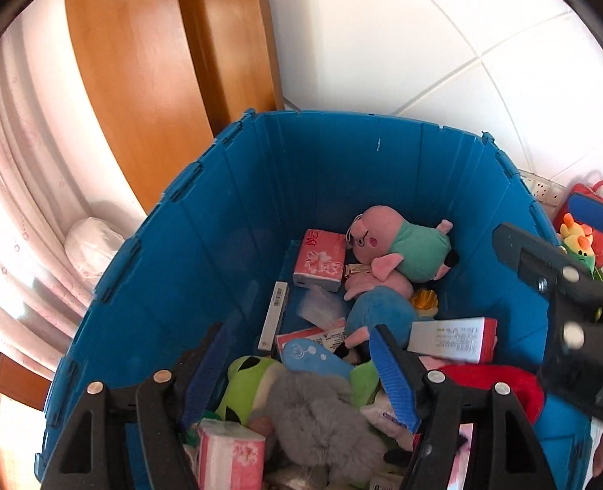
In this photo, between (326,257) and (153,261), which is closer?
(153,261)

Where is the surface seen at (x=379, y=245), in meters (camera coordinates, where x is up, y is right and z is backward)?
(0.000, 0.135, -0.412)

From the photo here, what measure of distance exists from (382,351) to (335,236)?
0.403 m

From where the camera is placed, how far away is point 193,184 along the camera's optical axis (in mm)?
242

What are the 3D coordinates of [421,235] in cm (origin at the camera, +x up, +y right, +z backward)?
(1.7, 19.5, -37.2)

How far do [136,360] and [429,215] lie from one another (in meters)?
0.498

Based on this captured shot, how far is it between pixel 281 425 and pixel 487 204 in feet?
1.189

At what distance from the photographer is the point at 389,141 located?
1.166ft

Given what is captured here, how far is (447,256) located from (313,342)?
0.843 ft

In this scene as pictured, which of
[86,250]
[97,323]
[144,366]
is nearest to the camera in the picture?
[97,323]

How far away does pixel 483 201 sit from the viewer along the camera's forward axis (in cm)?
28.1

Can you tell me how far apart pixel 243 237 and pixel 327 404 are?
0.247m

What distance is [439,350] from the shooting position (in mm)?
232

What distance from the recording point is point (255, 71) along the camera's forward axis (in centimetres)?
34.7

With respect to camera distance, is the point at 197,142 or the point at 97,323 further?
the point at 197,142

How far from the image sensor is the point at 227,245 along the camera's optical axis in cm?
31.0

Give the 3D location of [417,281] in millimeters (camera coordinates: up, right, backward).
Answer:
(-61, 200, -393)

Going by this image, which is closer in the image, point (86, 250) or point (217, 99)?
point (217, 99)

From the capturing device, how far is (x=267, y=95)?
14.98 inches

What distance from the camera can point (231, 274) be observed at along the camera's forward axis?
323 mm

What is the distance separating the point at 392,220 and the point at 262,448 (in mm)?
373

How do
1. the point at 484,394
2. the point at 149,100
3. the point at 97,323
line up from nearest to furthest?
1. the point at 484,394
2. the point at 97,323
3. the point at 149,100

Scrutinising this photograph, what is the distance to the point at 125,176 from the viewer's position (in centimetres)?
49.5
